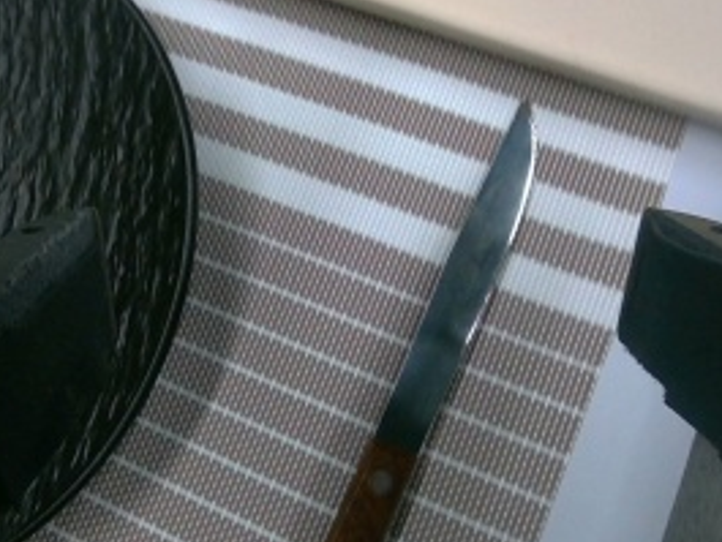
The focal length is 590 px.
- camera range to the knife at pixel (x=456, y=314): 0.170 m
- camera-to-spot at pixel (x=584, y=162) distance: 0.179 m
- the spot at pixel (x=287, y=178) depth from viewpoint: 0.182 m
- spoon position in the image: Not in the image
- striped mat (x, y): (x=292, y=382)
